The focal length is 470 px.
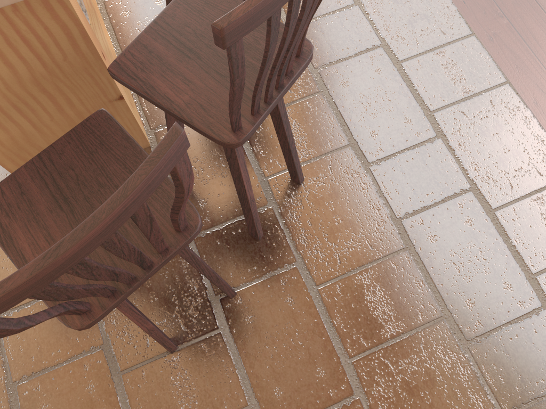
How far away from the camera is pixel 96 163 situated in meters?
1.15

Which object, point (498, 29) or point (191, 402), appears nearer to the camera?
point (191, 402)

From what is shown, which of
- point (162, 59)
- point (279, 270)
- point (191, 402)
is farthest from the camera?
point (279, 270)

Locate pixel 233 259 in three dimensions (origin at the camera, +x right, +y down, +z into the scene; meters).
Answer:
(-0.16, 0.22, 1.94)

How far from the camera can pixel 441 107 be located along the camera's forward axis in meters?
2.17

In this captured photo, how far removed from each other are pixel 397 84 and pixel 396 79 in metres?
0.03

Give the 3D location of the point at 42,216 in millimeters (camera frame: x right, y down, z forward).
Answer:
(-537, 28, 1104)

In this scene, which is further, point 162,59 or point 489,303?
point 489,303

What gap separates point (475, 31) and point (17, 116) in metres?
2.06

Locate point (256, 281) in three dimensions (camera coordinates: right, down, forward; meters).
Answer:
(-0.07, 0.31, 1.90)

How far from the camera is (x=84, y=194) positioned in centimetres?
112

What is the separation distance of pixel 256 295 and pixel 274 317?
0.11 m

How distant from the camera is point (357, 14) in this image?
2.36 m

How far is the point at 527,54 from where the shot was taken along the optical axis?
7.41 ft

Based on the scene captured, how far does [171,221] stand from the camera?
102 centimetres

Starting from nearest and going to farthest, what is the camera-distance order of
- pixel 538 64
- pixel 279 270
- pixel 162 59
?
pixel 162 59 < pixel 279 270 < pixel 538 64

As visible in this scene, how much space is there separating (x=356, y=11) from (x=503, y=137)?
0.94 meters

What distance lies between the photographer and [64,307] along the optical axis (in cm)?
90

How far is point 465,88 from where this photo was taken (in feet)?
7.21

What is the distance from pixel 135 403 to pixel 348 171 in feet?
4.12

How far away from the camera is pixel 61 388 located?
1775mm

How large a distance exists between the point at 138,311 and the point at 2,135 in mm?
838

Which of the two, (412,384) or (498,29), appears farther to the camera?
(498,29)
